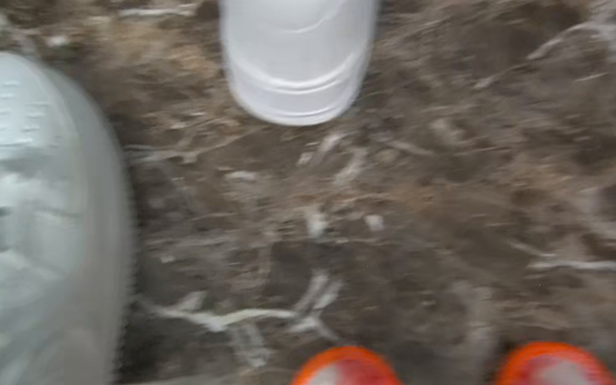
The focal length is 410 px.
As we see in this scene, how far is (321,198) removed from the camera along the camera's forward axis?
0.222 meters

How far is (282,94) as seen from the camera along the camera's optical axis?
20.3cm

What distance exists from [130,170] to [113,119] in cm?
3.1

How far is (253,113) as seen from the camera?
227mm

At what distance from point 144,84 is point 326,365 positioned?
17.7 cm

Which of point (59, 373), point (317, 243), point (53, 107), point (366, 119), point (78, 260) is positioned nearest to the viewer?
point (59, 373)

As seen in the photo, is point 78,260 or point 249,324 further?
point 249,324

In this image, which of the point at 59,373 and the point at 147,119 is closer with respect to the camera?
the point at 59,373

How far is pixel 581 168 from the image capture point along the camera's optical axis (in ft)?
0.770

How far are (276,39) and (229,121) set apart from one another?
7.2 centimetres

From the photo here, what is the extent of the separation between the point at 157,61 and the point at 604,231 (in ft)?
0.863

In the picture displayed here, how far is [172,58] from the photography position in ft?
0.807

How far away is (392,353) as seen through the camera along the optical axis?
19.7 centimetres

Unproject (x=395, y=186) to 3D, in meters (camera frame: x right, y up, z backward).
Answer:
(0.047, 0.002, -0.226)

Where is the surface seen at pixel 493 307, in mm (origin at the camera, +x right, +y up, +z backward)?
(94, -55, -207)

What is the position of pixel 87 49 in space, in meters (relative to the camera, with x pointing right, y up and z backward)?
(-0.131, 0.077, -0.245)

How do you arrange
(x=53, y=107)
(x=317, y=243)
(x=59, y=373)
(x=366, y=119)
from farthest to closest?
(x=366, y=119) → (x=317, y=243) → (x=53, y=107) → (x=59, y=373)

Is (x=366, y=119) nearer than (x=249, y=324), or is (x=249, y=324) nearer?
(x=249, y=324)

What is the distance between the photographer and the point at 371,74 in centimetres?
24.8

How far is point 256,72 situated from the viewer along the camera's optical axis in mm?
199

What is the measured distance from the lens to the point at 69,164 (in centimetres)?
16.8

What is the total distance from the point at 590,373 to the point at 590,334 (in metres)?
0.022
